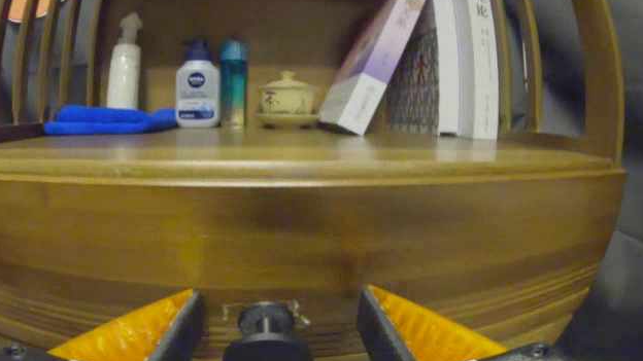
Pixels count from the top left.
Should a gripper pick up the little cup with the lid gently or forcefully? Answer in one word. Gently
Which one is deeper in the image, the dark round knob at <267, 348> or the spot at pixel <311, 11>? the spot at pixel <311, 11>
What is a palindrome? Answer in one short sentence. A palindrome is a word or phrase that reads the same forwards and backwards.
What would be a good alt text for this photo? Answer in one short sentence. A gripper with orange fingers faces a wooden shelf holding bottles, a blue cloth, a lidded cup and some white books or boxes.
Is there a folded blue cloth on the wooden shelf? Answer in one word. Yes
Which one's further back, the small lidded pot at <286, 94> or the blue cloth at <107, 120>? the small lidded pot
